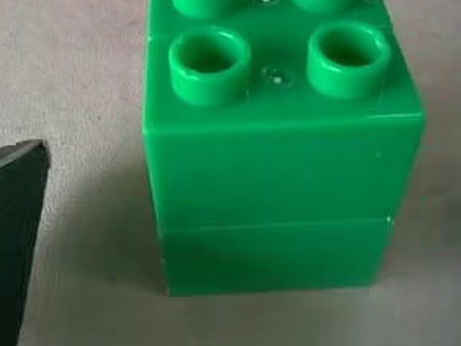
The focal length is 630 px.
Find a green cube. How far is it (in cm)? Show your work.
Position in the image: (286, 116)
Edges: (143, 125), (424, 112)
Span in the image = √((424 − 143)² + (125 − 112)²) = 281 px
Physical span ≈ 3.4 cm
Distance = focal length × physical span ÷ span in the image = 630 × 3.4 ÷ 281 = 7.6 cm
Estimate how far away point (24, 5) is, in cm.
15.0
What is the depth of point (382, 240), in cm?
8.7
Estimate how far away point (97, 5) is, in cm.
15.0
